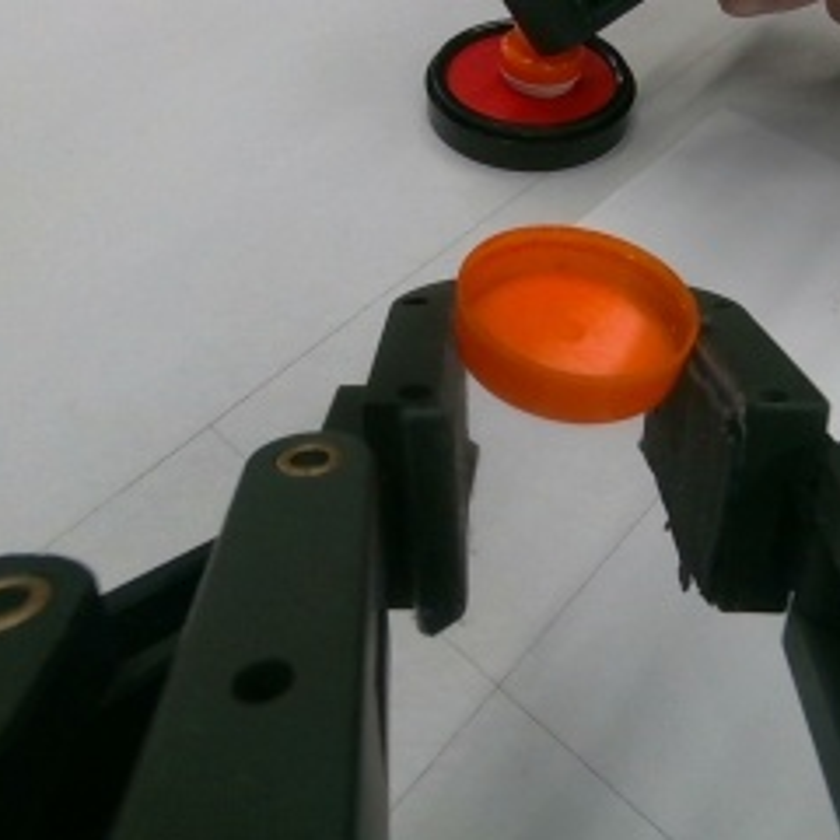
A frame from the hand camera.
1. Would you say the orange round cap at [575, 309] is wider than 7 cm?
no
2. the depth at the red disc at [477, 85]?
around 24.6 cm
